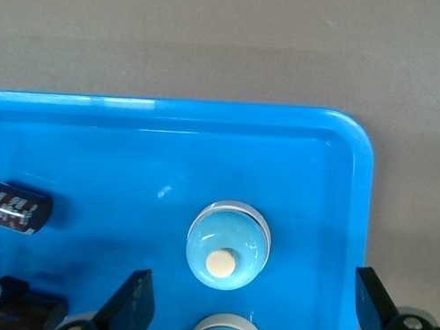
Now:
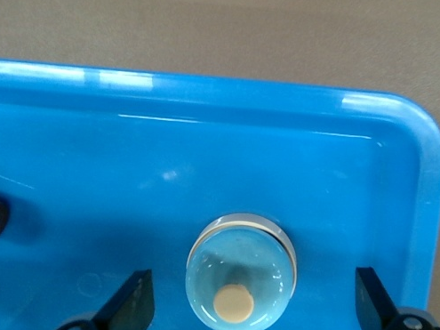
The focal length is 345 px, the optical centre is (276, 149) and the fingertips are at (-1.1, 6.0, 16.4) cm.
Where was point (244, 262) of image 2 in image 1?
[228, 235]
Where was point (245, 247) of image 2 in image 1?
[230, 225]
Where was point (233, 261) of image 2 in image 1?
[220, 235]
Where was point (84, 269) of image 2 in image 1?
[109, 247]
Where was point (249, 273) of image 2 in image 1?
[232, 243]
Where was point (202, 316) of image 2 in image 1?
[198, 275]
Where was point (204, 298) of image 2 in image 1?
[200, 262]
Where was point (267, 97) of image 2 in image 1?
[240, 114]
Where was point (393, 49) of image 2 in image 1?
[336, 73]
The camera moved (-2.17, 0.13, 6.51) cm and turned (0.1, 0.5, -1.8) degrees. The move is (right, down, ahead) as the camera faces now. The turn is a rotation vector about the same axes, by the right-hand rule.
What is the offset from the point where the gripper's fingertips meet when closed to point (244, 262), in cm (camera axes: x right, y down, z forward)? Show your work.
In image 1: (228, 235)
Lens distortion: small
Without the rotation = (228, 235) rotated by (-0.1, -0.5, 1.8) degrees = (222, 234)
Shift in y = 234 - 262 = -28 px
Pixels from centre = 234 - 149 = 85 px
Depth = (focal length * move down - pixels from centre * move ahead) / shift = (345 * 0.13 - 85 * 6.51) / (-28) = (44.85 - 553.35) / (-28) = -508.5 / (-28) = 18.2 cm
Right of the camera = (x - centre x) * depth / focal length = (244 - 276) * 18.2 / 345 = -1.7 cm
Down from the camera = (y - centre y) * depth / focal length = (262 - 149) * 18.2 / 345 = 6.0 cm
From the fingertips = (right, down, depth) - fingertips = (-1.7, 6.0, 18.2) - (-1.1, 6.0, 16.4) = (-0.6, 0.0, 1.8) cm
Would closing now pinch that exact spot? no
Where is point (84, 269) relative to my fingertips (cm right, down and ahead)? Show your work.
In image 1: (109, 247)
Lens distortion: small
Without the rotation = (109, 247) rotated by (-0.1, -0.5, 1.8) degrees = (102, 243)
Shift in y = 243 - 269 = -26 px
Pixels from centre = 243 - 149 = 94 px
Depth = (focal length * move down - pixels from centre * move ahead) / shift = (345 * 0.13 - 94 * 6.51) / (-26) = (44.85 - 611.94) / (-26) = -567.09 / (-26) = 21.8 cm
Right of the camera: about -12.3 cm
Down from the camera: about 7.7 cm
From the fingertips = (right, down, depth) - fingertips = (-12.3, 7.7, 21.8) - (-1.1, 6.0, 16.4) = (-11.2, 1.7, 5.4) cm
Would closing now pinch that exact spot? no
